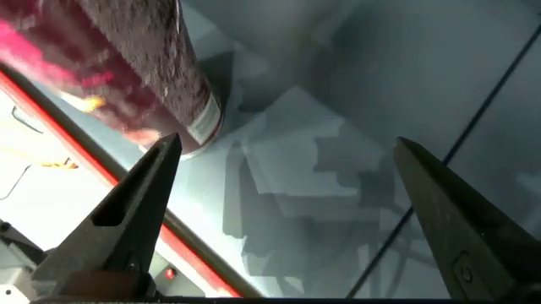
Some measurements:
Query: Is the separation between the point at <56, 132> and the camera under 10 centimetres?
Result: No.
